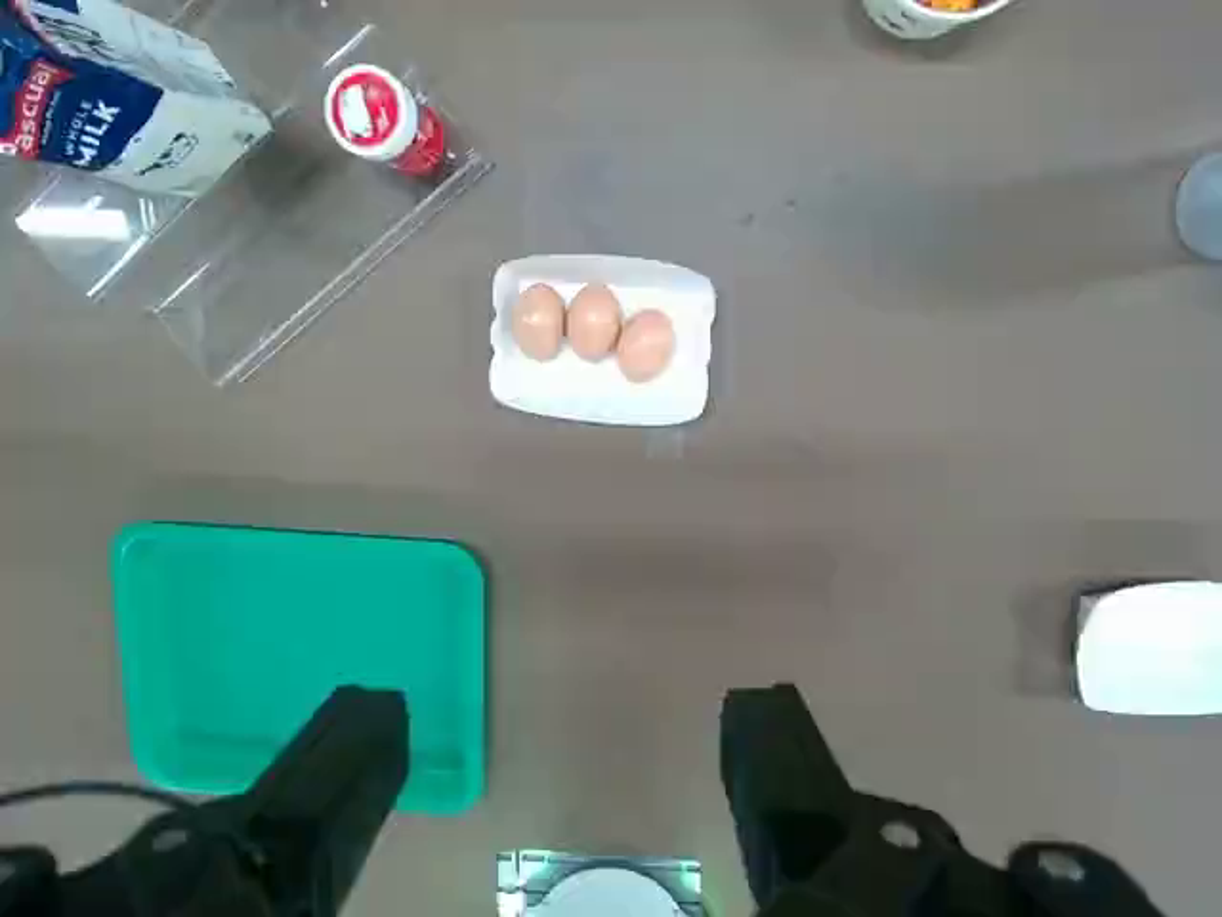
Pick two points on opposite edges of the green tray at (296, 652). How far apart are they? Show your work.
True size ≈ 34.0 cm
Edges: (119, 654), (488, 681)
Size in pixels = sqrt((488 - 119)^2 + (681 - 654)^2) = 370 px
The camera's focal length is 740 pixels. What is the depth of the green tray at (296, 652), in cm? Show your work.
Depth = focal length * true size / size in pixels = 740 * 34.0 / 370 = 68.0 cm
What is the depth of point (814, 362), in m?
0.598
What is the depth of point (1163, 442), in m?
0.594
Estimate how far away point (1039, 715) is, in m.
0.650
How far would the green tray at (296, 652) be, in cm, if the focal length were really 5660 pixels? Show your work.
Depth = focal length * true size / size in pixels = 5660 * 34.0 / 370 = 520.1 cm
